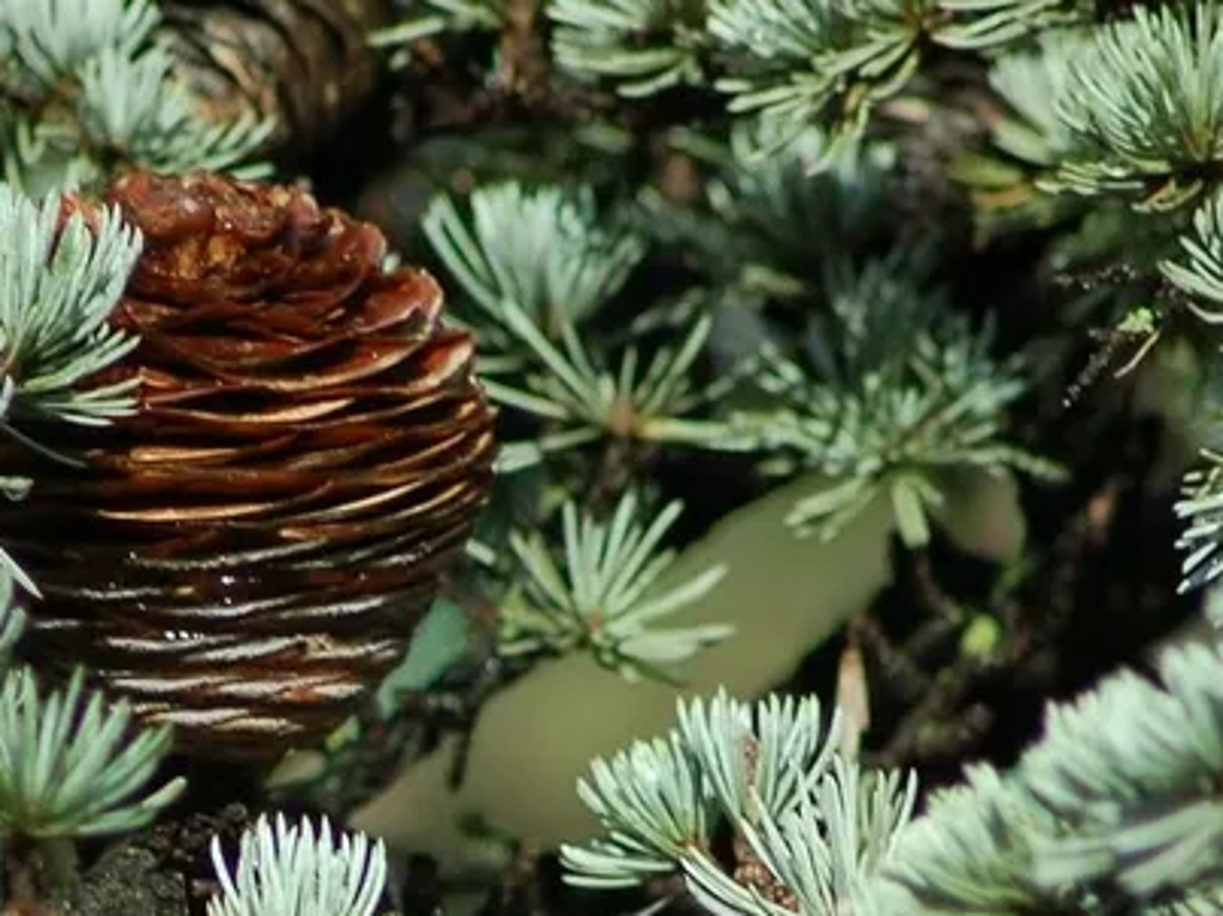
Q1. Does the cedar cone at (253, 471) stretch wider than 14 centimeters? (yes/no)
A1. No.

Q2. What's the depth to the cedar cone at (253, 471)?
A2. 516 millimeters.

